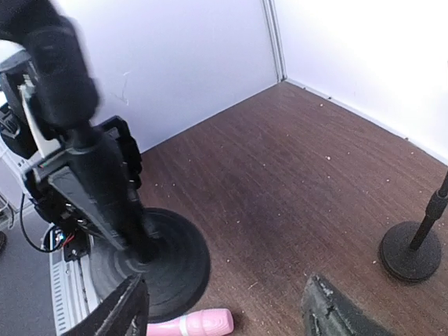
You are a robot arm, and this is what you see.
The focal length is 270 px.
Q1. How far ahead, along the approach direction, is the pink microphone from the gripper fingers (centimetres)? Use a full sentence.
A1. The approach-axis offset between the TCP and the pink microphone is 12.1 cm.

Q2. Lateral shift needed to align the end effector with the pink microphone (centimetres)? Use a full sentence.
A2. For the fingers to line up with the pink microphone, the hand should shift 0.9 cm left.

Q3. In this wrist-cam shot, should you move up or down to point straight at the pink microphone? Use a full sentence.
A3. Going by the hand-eye camera, the hand must shift toward the pink microphone down.

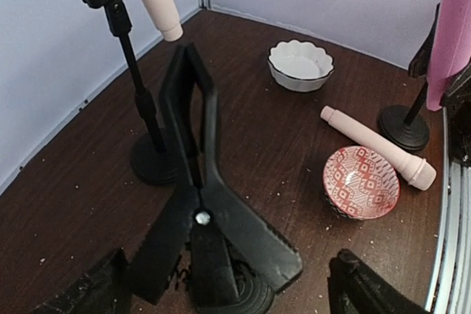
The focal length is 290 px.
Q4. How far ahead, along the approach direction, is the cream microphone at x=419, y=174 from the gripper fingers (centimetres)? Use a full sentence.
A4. The approach-axis offset between the TCP and the cream microphone at x=419, y=174 is 24.7 cm.

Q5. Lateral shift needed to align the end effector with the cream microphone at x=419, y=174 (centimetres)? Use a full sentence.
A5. For the fingers to line up with the cream microphone at x=419, y=174, the hand should shift 30.2 cm right.

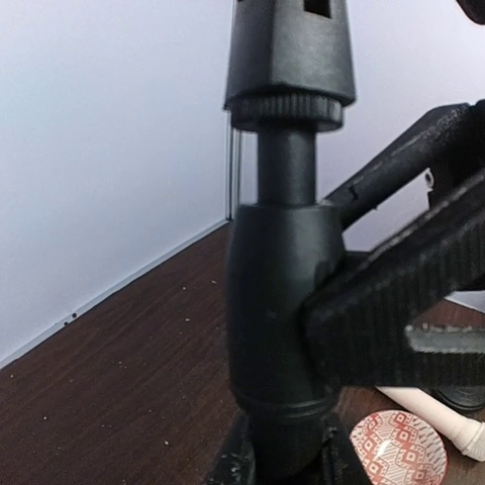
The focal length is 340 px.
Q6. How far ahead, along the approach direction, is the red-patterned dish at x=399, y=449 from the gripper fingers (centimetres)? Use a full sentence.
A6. The approach-axis offset between the TCP and the red-patterned dish is 16.2 cm.

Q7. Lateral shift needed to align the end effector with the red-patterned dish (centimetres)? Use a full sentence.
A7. For the fingers to line up with the red-patterned dish, the hand should shift 13.9 cm right.

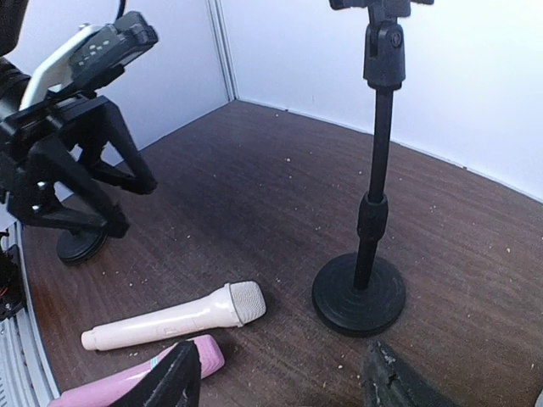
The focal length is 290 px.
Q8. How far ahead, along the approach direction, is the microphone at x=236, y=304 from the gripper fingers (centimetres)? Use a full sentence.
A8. The approach-axis offset between the TCP and the microphone at x=236, y=304 is 14.9 cm.

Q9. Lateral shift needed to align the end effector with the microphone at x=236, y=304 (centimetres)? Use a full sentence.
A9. For the fingers to line up with the microphone at x=236, y=304, the hand should shift 4.2 cm left.

